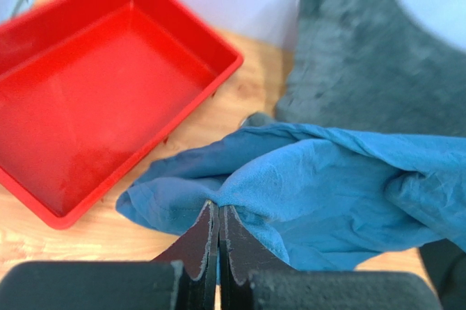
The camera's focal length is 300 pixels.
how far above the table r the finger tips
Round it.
The tips are 35 centimetres up.
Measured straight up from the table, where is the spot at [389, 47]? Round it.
Its height is 20 centimetres.
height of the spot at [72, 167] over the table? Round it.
It's 0 centimetres up.
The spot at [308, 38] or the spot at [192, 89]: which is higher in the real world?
The spot at [308, 38] is higher.
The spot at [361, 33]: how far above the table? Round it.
Its height is 20 centimetres.
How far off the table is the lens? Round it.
The camera is at 49 centimetres.
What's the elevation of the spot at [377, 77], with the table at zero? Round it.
It's 18 centimetres up.
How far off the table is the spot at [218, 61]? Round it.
Its height is 4 centimetres.
